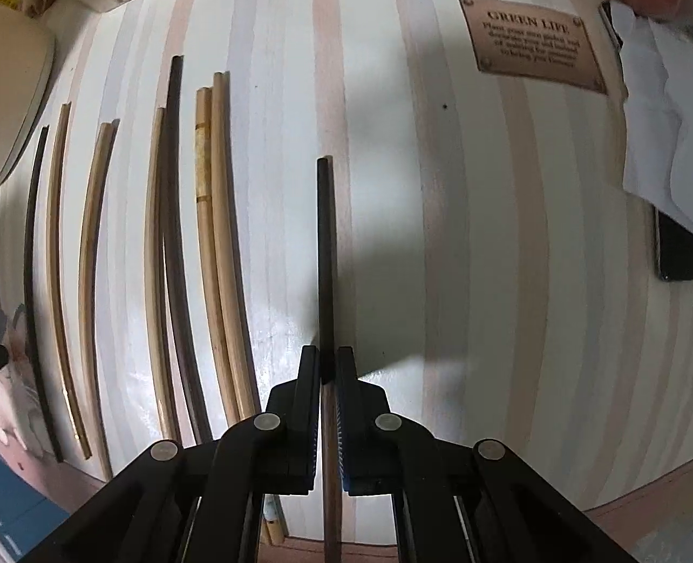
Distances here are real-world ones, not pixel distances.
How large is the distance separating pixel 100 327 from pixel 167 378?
0.167ft

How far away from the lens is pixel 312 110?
12.5 cm

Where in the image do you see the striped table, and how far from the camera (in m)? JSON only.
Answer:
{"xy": [464, 229], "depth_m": 0.125}

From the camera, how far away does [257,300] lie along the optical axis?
5.28 inches

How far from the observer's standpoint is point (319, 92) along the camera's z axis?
0.124 metres

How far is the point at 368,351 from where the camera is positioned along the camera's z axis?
13.2cm

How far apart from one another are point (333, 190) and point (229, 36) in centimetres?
10.0

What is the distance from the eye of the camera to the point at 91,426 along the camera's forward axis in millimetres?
151

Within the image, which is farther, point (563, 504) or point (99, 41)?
point (99, 41)

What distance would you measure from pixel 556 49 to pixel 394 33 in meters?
0.086

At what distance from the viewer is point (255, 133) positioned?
12.7 cm

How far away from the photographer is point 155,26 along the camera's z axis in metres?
0.124

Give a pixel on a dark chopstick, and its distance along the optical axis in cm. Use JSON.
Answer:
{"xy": [326, 250], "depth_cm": 13.0}

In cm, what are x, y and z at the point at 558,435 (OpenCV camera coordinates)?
(10.9, 7.9, 13.0)

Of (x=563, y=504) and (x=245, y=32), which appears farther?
(x=245, y=32)

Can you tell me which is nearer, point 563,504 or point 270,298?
point 563,504

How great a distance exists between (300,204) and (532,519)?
12.8cm

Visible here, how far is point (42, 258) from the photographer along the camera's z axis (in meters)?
0.144

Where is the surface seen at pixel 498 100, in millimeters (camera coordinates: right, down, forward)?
(68, -78, 118)
